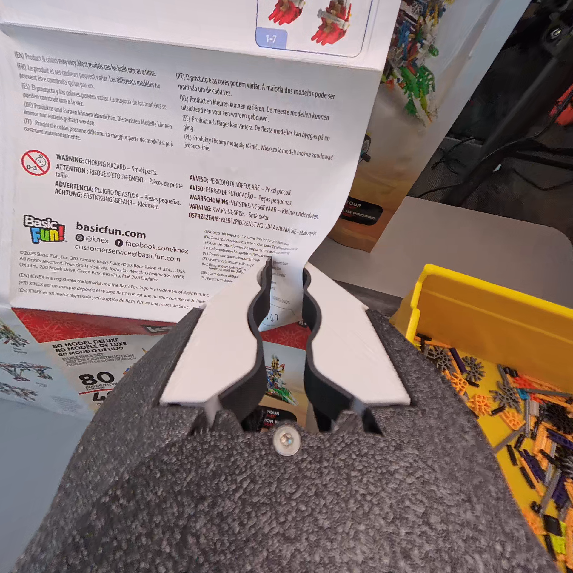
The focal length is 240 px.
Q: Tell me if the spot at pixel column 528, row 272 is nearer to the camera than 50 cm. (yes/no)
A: Yes
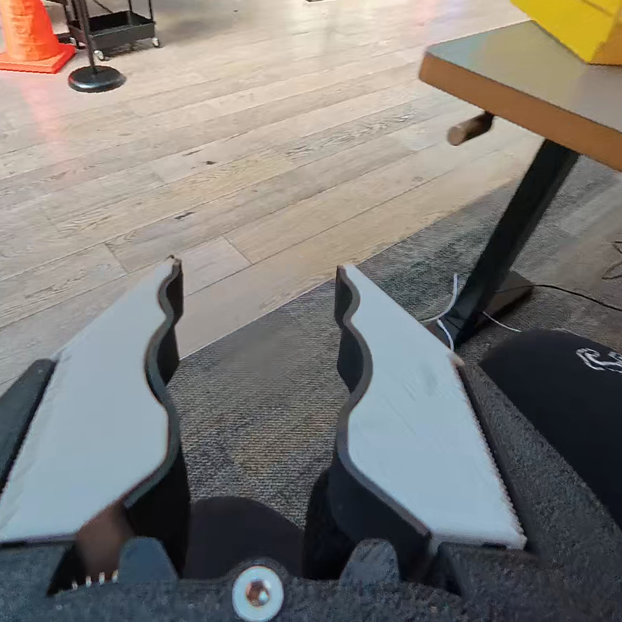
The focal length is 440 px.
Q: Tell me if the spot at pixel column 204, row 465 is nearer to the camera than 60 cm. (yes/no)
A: No
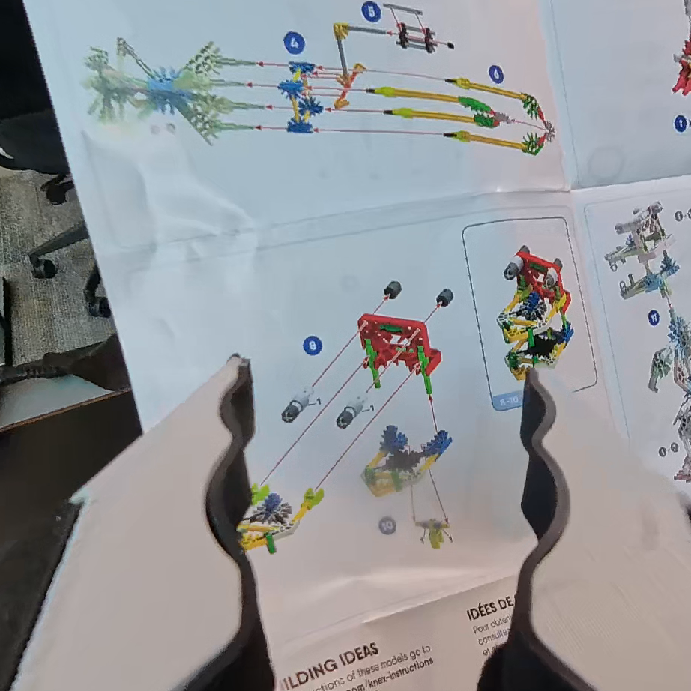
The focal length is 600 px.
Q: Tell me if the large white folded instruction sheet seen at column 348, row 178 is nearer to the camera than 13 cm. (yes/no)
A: No
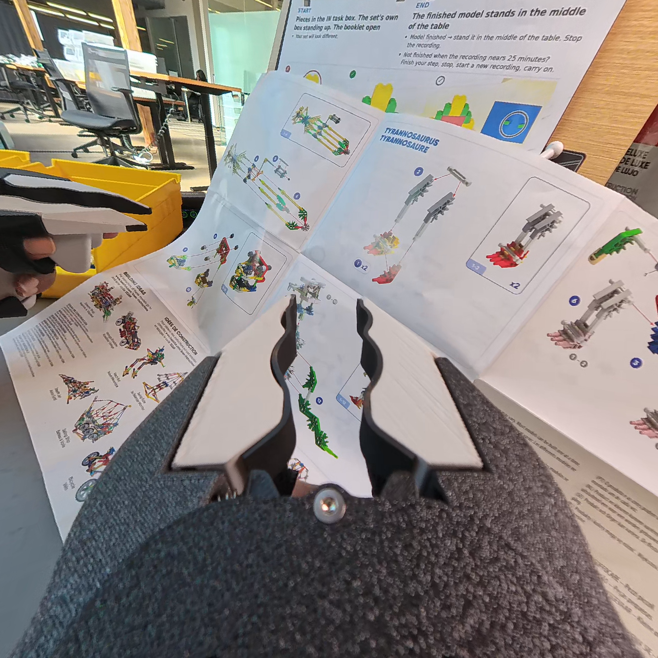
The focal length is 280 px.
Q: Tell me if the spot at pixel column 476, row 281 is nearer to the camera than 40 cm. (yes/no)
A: Yes
